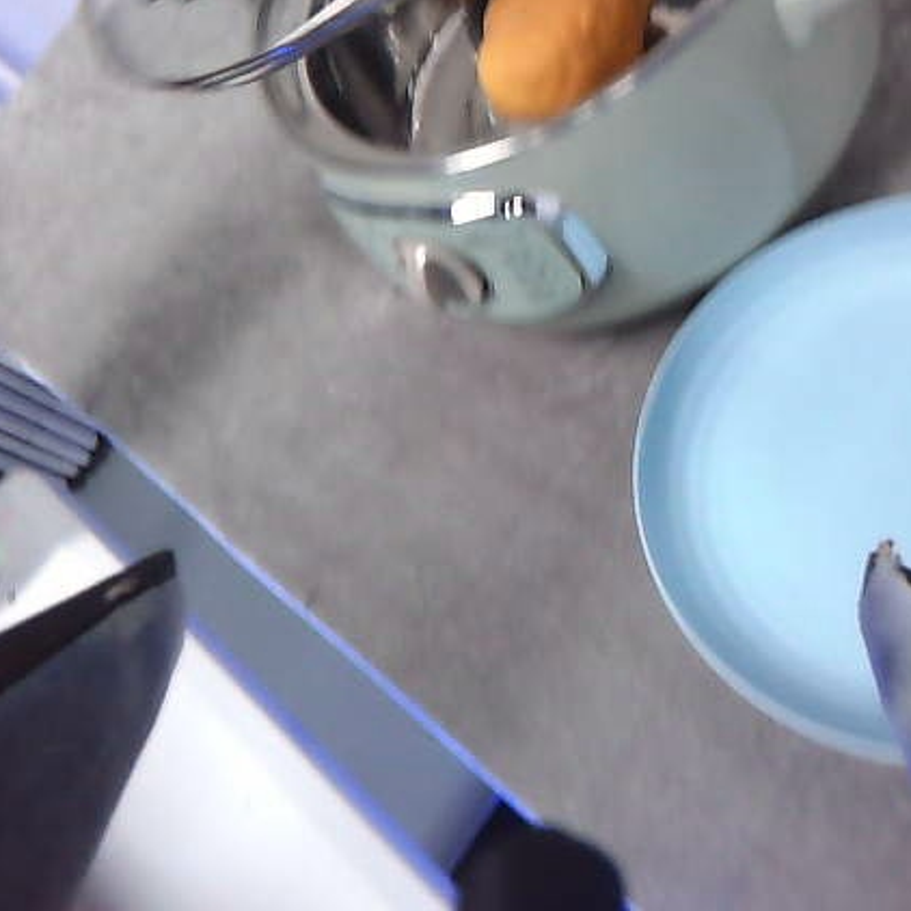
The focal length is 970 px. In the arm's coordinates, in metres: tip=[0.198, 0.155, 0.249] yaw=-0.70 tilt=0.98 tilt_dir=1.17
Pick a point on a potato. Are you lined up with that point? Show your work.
Potato: pixel (564, 18)
Spot straight below the gripper: (807, 816)
Gap right in the picture ≈ -0.038 m
Gap up in the picture ≈ 0.280 m
Picture right, in the arm's axes = (cos(yaw), sin(yaw)) = (cos(-0.70), sin(-0.70)) = (0.765, -0.644)
Picture up, in the arm's axes = (-sin(yaw), cos(yaw)) = (0.644, 0.765)
Move = gap right × picture right + gap up × picture up = -0.038 × (0.765, -0.644) + 0.280 × (0.644, 0.765) = (0.151, 0.239) m
New position = tip + move = (0.198, 0.155) + (0.151, 0.239) = (0.349, 0.394) m
Distance to move = √(0.151² + 0.239²) = 0.283 m
Lined up (within 0.02 m)? 0.283 ≥ 0.02, so no
